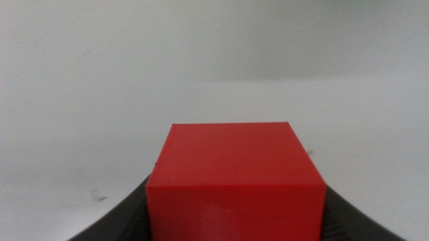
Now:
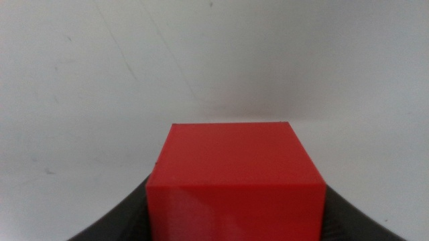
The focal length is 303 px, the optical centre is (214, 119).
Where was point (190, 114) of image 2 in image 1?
[86, 135]
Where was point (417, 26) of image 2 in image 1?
[266, 67]
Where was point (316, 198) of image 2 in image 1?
on the gripper
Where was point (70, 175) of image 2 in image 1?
out of view
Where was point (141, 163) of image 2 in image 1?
[48, 176]
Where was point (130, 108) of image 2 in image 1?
[35, 130]
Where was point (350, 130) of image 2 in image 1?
hidden
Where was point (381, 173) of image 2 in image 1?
hidden
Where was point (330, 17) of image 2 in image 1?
[195, 59]
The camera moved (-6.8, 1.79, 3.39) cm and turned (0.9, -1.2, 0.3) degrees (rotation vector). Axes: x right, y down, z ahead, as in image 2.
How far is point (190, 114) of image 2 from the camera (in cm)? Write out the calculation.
In image 1: (86, 135)
Lens distortion: small
Without the rotation = (86, 135) rotated by (-0.9, 1.2, -0.3) degrees = (93, 140)
Parallax in x = 93 − 190 = -97 px
Pixels from centre = 93 − 214 = -121 px
Depth = (focal length × move right − pixels from centre × move ahead) / parallax = (303 × (-6.8) − (-121) × 3.39) / (-97) = (-2060.4 − (-410.19)) / (-97) = -1650.21 / (-97) = 17.0 cm
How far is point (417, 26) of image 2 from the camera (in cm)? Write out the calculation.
In image 1: (266, 67)
Lens distortion: small
Without the rotation = (266, 67) rotated by (-0.9, 1.2, -0.3) degrees = (272, 71)
Parallax in x = 272 − 417 = -145 px
Pixels from centre = 272 − 214 = 58 px
Depth = (focal length × move right − pixels from centre × move ahead) / parallax = (303 × (-6.8) − 58 × 3.39) / (-145) = (-2060.4 − 196.62) / (-145) = -2257.02 / (-145) = 15.6 cm
